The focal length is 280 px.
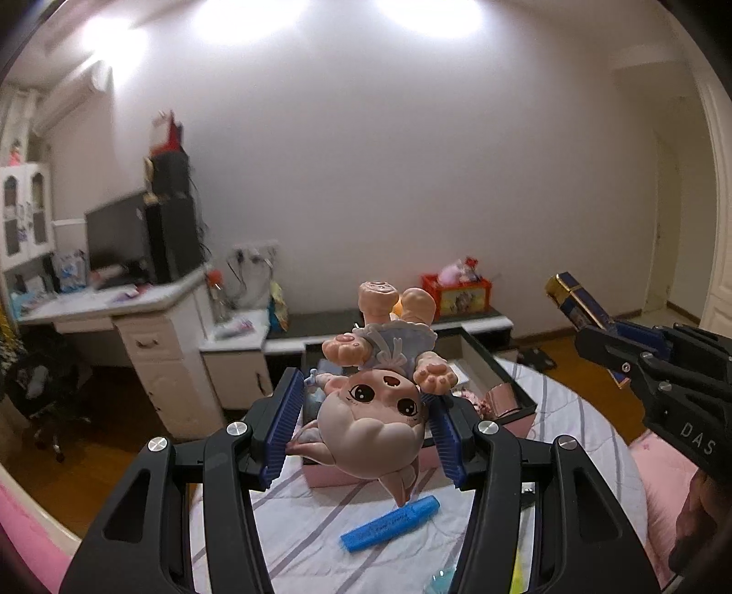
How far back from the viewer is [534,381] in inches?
15.24

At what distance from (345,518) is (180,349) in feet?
3.182

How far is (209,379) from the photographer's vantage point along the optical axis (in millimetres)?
1129

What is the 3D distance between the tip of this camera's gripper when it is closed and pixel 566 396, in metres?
0.405

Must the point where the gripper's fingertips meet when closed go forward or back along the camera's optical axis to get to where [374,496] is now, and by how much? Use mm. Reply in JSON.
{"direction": "forward", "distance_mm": 114}

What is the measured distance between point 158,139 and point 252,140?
0.471 metres

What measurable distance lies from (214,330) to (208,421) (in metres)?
0.432

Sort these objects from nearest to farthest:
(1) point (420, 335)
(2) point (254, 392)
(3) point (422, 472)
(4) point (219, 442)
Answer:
1. (4) point (219, 442)
2. (1) point (420, 335)
3. (3) point (422, 472)
4. (2) point (254, 392)

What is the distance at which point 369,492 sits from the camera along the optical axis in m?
0.251

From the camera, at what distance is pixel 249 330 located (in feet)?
3.937

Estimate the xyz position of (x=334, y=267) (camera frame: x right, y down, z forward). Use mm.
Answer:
(-124, -167, 1416)

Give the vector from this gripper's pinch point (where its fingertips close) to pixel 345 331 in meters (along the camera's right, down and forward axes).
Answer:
(-0.060, 0.102, 1.126)

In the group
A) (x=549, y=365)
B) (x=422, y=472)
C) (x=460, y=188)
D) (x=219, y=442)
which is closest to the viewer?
(x=219, y=442)

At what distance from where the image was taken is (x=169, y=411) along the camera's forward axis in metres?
1.002

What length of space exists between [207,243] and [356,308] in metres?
0.865

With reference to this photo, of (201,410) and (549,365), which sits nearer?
(201,410)

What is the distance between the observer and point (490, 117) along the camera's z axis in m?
1.212

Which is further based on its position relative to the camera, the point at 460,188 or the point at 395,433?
the point at 460,188

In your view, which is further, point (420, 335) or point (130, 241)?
point (130, 241)

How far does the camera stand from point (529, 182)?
1366 millimetres

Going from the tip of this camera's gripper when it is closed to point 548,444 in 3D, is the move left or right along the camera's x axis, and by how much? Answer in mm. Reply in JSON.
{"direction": "right", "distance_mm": 59}

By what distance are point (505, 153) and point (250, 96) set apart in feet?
4.625

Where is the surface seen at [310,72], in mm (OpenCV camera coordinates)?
(-243, -1138, 1047)

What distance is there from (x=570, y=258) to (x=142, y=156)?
2.797 meters

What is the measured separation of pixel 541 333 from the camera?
1740mm

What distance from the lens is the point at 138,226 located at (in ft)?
3.423

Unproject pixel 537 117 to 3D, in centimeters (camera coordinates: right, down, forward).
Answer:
(111.5, -114.6, 121.8)
